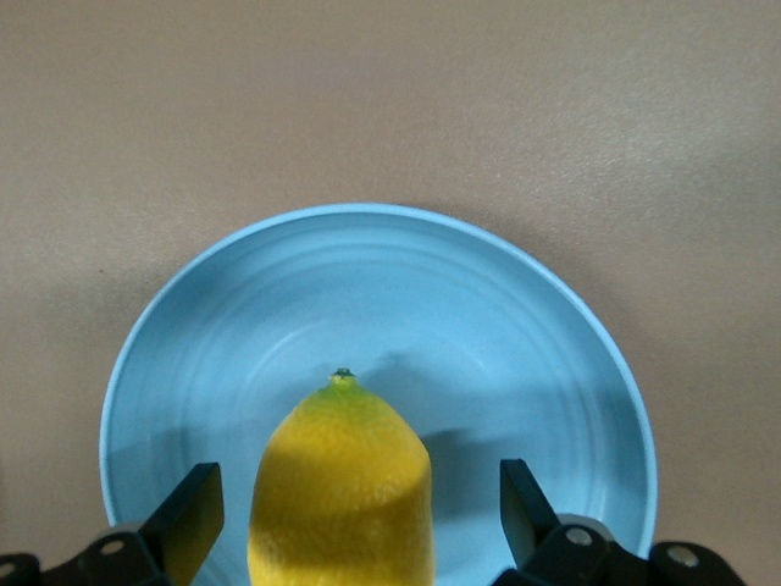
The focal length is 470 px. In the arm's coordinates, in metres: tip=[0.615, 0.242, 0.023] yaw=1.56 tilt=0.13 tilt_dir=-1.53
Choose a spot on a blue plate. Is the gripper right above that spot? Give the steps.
Blue plate: at (221, 330)
Going straight down, the gripper lands at: (362, 466)
Error right in the picture ≈ -0.057 m
Error up in the picture ≈ 0.044 m
Picture right, in the arm's axes = (cos(yaw), sin(yaw)) = (cos(1.56), sin(1.56)) = (0.011, 1.000)
Picture up, in the arm's axes = (-sin(yaw), cos(yaw)) = (-1.000, 0.011)
Move = error right × picture right + error up × picture up = -0.057 × (0.011, 1.000) + 0.044 × (-1.000, 0.011) = (-0.045, -0.057) m
Target = tip + move = (0.615, 0.242) + (-0.045, -0.057) = (0.570, 0.185) m
Distance to move = √((-0.045)² + (-0.057)²) = 0.073 m
Lined up (within 0.02 m)? 0.073 ≥ 0.02, so no
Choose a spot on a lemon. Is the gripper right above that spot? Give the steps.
Lemon: at (342, 488)
Going straight down, the gripper lands at: (362, 466)
Error right in the picture ≈ 0.001 m
Error up in the picture ≈ 0.009 m, after correcting for the viewing angle (in raw pixels, the point is below the landing spot)
Picture right, in the arm's axes = (cos(yaw), sin(yaw)) = (cos(1.56), sin(1.56)) = (0.011, 1.000)
Picture up, in the arm's axes = (-sin(yaw), cos(yaw)) = (-1.000, 0.011)
Move = error right × picture right + error up × picture up = 0.001 × (0.011, 1.000) + 0.009 × (-1.000, 0.011) = (-0.009, 0.001) m
Target = tip + move = (0.615, 0.242) + (-0.009, 0.001) = (0.606, 0.243) m
Distance to move = √((-0.009)² + 0.001²) = 0.009 m
Lined up (within 0.02 m)? 0.009 < 0.02, so yes
